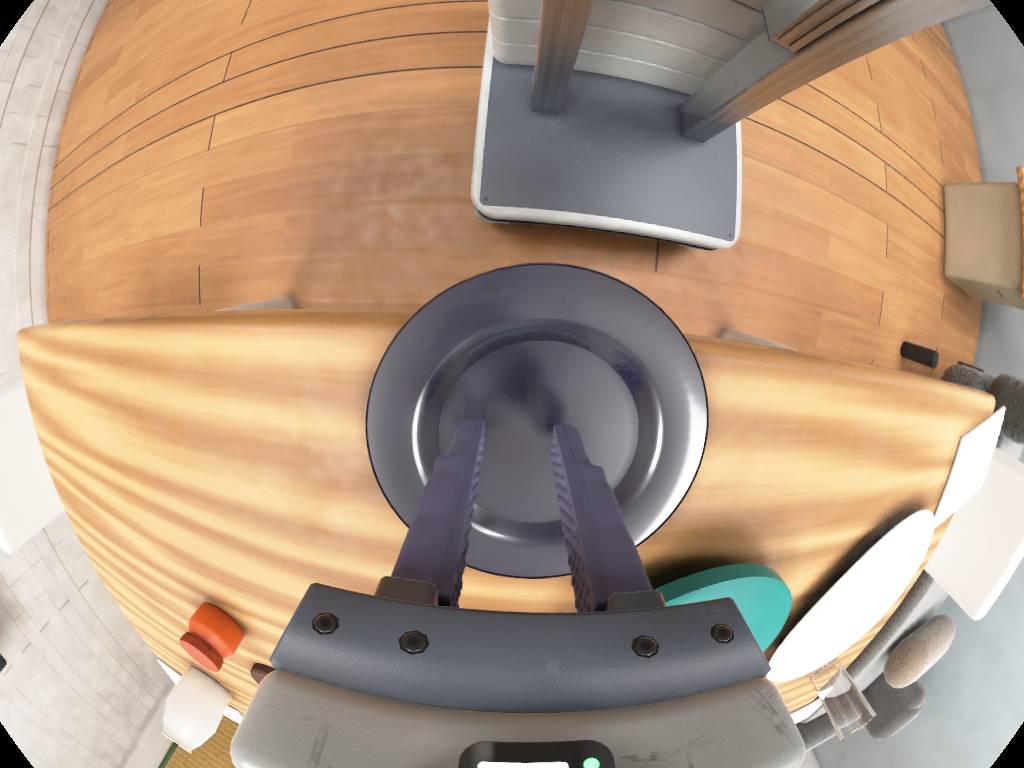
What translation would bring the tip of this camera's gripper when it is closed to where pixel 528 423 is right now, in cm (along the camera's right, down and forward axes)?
(0.5, -0.6, 1.2)

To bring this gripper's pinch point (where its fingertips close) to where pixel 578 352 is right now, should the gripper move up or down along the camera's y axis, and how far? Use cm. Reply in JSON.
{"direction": "up", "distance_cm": 3.9}

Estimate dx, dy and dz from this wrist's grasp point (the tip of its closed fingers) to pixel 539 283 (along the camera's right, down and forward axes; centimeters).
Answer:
(0.9, -6.6, -1.8)

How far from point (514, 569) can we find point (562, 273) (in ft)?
0.524

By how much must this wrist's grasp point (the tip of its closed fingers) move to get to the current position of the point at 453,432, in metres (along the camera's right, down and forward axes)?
(-0.032, -0.001, 0.013)

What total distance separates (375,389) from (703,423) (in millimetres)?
159

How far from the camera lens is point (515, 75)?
1.768 ft

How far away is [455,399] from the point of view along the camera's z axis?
0.573 feet

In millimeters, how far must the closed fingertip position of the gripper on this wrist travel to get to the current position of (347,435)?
95

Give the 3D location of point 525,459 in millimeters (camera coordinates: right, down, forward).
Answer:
(7, 38, 184)

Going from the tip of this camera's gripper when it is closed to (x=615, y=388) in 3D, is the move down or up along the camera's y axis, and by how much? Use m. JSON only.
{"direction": "up", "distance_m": 0.023}

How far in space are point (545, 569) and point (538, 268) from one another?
0.161 metres

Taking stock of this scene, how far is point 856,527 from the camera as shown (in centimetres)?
21.5

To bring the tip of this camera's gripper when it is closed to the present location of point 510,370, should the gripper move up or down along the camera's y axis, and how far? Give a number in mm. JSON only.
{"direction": "up", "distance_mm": 31}

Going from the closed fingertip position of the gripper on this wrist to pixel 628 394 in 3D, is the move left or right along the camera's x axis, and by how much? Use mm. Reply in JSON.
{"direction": "right", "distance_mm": 54}

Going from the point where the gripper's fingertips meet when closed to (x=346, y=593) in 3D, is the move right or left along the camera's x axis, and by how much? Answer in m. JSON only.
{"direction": "left", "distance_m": 0.032}

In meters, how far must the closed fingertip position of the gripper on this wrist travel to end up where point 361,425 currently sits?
0.085

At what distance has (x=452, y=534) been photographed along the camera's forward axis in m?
0.088

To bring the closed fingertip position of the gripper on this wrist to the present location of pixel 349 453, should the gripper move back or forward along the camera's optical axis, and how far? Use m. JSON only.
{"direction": "forward", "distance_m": 0.023}

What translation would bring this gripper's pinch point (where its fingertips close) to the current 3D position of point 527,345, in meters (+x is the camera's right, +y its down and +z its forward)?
(0.004, -0.042, 0.000)
